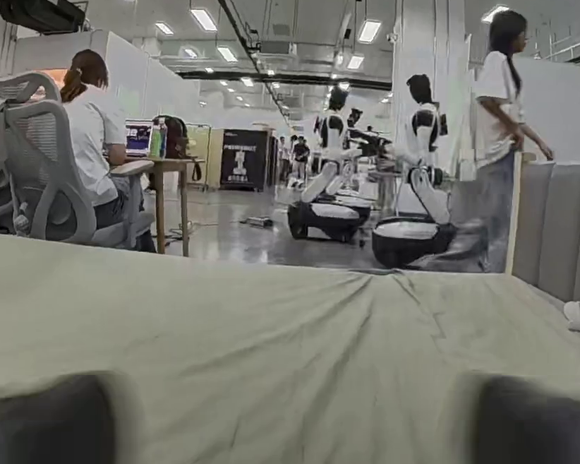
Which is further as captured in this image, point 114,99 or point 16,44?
point 16,44

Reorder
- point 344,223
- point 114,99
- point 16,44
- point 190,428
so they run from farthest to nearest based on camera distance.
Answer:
point 16,44 > point 344,223 > point 114,99 > point 190,428

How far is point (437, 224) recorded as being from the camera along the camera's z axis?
2991mm

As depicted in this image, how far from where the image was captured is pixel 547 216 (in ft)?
3.04

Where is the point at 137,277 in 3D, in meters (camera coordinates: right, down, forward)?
(-0.361, 0.112, 0.914)

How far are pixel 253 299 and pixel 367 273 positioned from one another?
393 millimetres

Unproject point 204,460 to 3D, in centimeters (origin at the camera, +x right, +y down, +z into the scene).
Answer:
(-8.5, 22.9, 35.8)

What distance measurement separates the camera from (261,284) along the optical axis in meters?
0.95

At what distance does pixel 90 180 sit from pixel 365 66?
6.99 meters

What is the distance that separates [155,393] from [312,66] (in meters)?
8.24

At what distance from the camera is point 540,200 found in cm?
96.3

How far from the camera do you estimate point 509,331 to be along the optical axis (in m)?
0.70

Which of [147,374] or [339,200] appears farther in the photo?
[339,200]

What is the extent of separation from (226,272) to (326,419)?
626 millimetres

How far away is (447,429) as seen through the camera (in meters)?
0.42

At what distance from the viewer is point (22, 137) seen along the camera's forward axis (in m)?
1.16

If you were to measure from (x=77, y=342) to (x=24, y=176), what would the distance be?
1.05 meters

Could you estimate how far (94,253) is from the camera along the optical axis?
42.32 inches

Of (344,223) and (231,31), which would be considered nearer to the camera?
(344,223)

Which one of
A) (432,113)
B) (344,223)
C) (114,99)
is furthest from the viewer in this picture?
(344,223)

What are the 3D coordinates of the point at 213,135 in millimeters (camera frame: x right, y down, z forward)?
(-1494, -1858, 7544)

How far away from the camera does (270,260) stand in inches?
127.53

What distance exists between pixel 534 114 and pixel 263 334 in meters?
3.10
